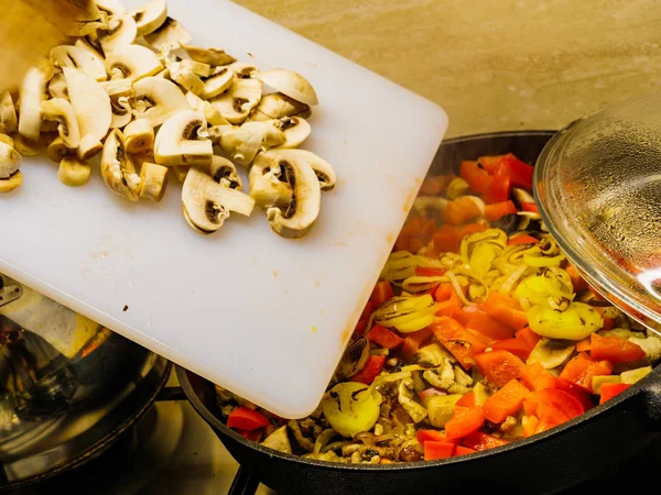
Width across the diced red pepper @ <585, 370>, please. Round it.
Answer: 2 cm.
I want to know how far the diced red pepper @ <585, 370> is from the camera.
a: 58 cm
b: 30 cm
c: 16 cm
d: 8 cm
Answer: a
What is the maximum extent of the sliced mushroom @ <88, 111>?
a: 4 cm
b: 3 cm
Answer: a
